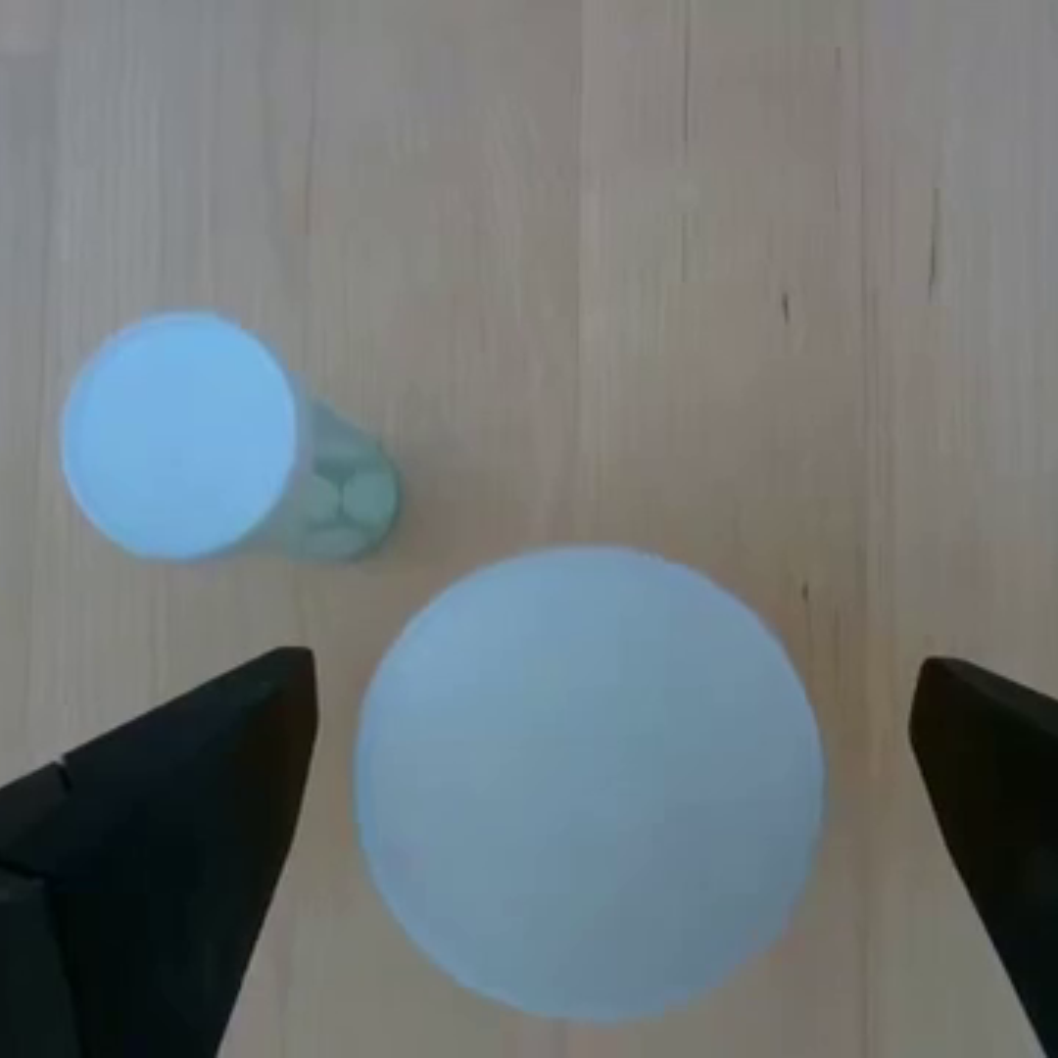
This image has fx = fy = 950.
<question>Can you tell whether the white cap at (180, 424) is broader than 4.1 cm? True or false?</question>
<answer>false</answer>
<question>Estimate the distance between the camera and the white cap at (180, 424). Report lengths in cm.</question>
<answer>It's 10.1 cm away.</answer>
